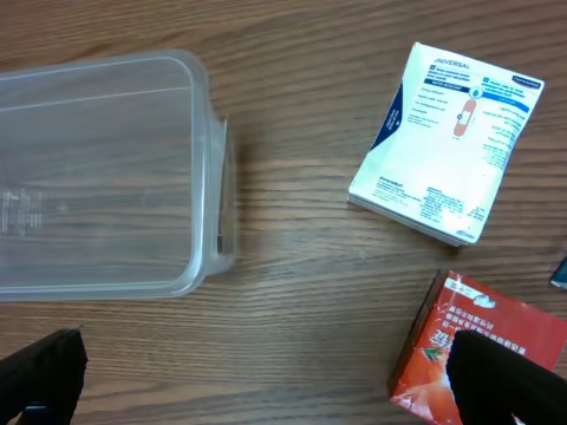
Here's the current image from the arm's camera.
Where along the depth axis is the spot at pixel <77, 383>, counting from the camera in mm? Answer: 91 mm.
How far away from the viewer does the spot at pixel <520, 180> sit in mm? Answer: Roughly 265 mm.
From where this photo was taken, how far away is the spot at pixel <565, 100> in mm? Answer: Depth: 268 mm.
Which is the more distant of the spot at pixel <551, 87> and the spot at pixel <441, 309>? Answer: I think the spot at pixel <551, 87>.
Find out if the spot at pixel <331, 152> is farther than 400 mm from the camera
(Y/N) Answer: N
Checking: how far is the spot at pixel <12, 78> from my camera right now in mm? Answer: Close to 220 mm.
